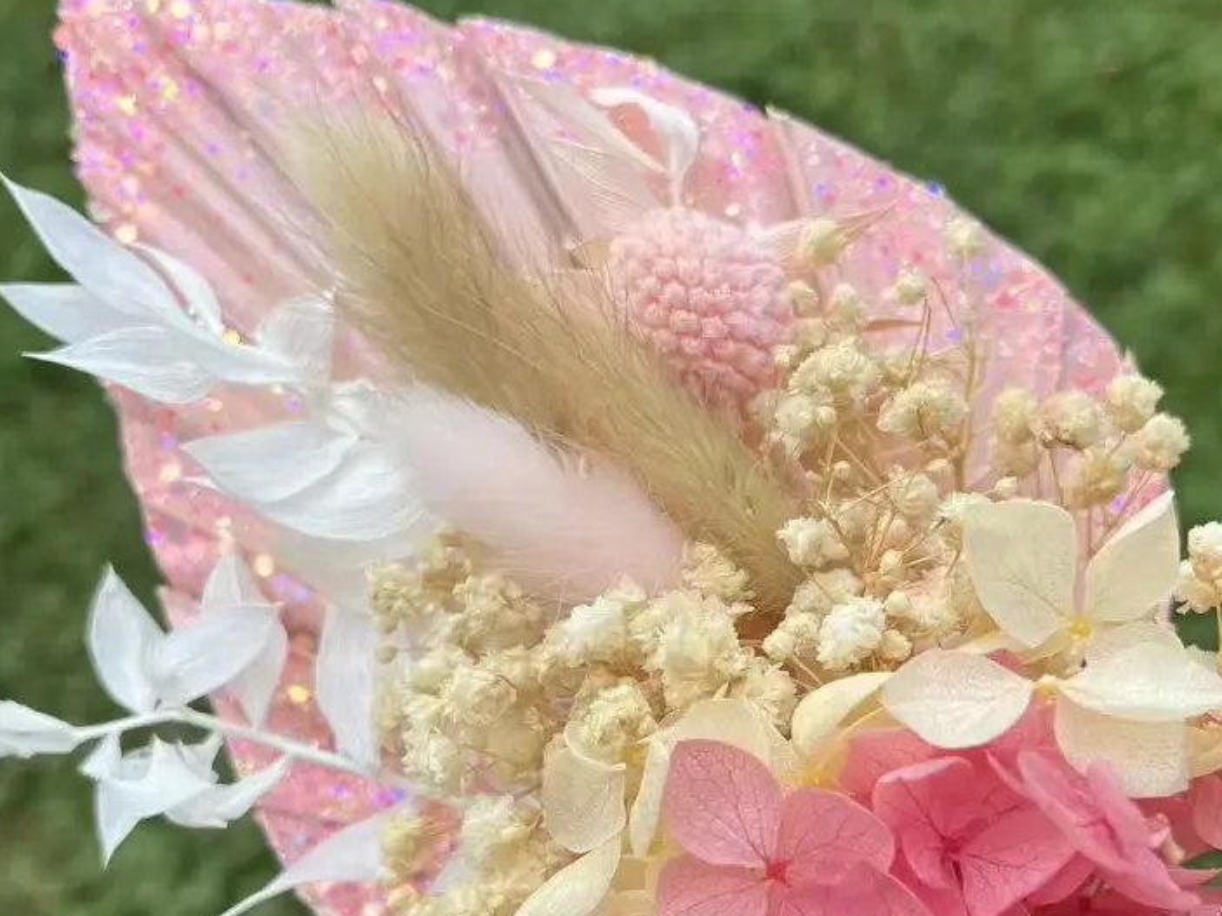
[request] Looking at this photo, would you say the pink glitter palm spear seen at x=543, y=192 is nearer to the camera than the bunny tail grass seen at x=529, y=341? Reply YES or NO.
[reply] NO
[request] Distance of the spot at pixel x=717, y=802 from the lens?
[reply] Roughly 23.5cm.
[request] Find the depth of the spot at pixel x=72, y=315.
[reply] That's 29.1cm.
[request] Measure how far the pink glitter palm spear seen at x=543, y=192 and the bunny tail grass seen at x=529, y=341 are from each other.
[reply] My estimate is 6.8cm.
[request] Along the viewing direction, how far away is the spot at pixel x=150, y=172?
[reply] The depth is 32.4cm.
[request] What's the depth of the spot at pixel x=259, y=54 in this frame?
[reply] Approximately 32.4cm.
